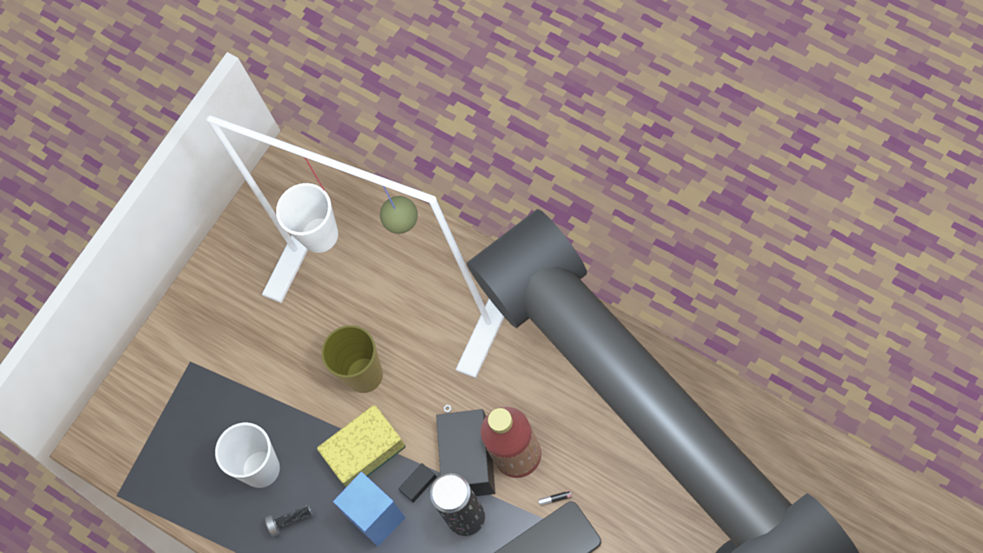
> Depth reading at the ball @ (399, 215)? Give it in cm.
259 cm
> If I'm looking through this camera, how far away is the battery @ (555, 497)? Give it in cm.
280 cm
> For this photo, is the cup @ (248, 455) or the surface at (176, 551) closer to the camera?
the cup @ (248, 455)
